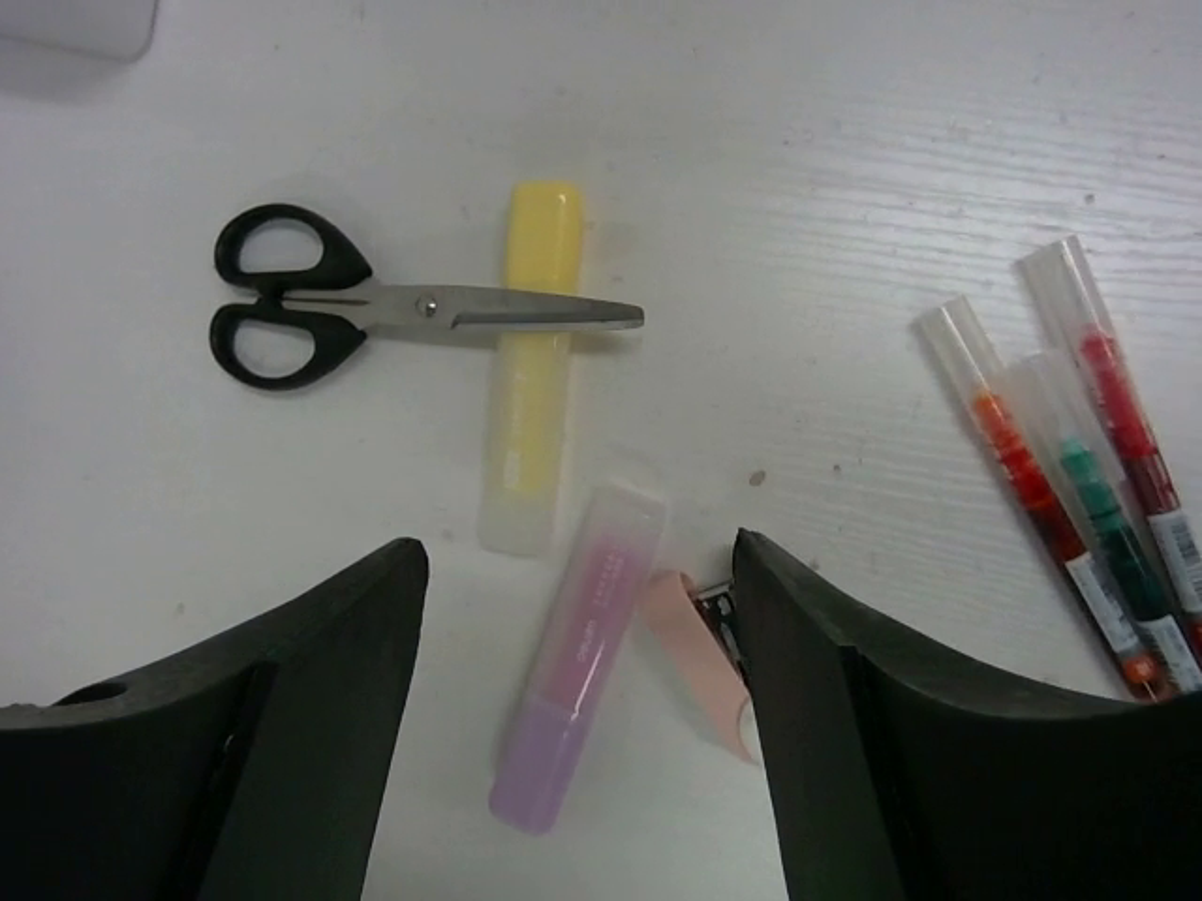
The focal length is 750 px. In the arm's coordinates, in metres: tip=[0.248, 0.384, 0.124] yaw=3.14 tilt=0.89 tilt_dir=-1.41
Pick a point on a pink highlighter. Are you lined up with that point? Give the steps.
Pink highlighter: at (620, 534)
Going straight down, the gripper lands at: (648, 515)
Error right in the picture ≈ -0.009 m
Error up in the picture ≈ -0.006 m
Picture right, in the arm's axes = (cos(yaw), sin(yaw)) = (cos(3.14), sin(3.14)) = (-1.000, 0.002)
Picture up, in the arm's axes = (-sin(yaw), cos(yaw)) = (-0.002, -1.000)
Move = error right × picture right + error up × picture up = -0.009 × (-1.000, 0.002) + (-0.006) × (-0.002, -1.000) = (0.009, 0.006) m
Target = tip + move = (0.248, 0.384) + (0.009, 0.006) = (0.257, 0.390) m
Length of the move = √(0.009² + 0.006²) = 0.011 m
Lined up (within 0.02 m)? 0.011 < 0.02, so yes
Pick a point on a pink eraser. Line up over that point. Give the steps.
Pink eraser: at (669, 614)
Going straight down, the gripper lands at: (648, 515)
Error right in the picture ≈ 0.008 m
Error up in the picture ≈ -0.031 m
Picture right, in the arm's axes = (cos(yaw), sin(yaw)) = (cos(3.14), sin(3.14)) = (-1.000, 0.002)
Picture up, in the arm's axes = (-sin(yaw), cos(yaw)) = (-0.002, -1.000)
Move = error right × picture right + error up × picture up = 0.008 × (-1.000, 0.002) + (-0.031) × (-0.002, -1.000) = (-0.008, 0.031) m
Target = tip + move = (0.248, 0.384) + (-0.008, 0.031) = (0.240, 0.415) m
Length of the move = √((-0.008)² + 0.031²) = 0.032 m
Lined up before the move (within 0.02 m)? 0.032 ≥ 0.02, so no
